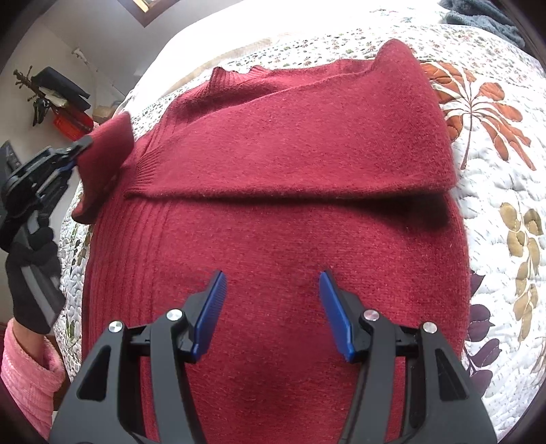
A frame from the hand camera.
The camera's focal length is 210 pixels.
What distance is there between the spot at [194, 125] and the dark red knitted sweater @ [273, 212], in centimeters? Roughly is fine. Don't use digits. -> nineteen centimetres
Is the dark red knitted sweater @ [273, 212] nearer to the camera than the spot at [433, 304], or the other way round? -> the spot at [433, 304]
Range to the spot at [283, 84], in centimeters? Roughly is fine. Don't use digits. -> twenty-two centimetres
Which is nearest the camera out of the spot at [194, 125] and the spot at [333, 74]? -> the spot at [333, 74]
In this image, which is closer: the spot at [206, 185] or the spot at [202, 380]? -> the spot at [202, 380]
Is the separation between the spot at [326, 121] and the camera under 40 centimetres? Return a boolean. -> true
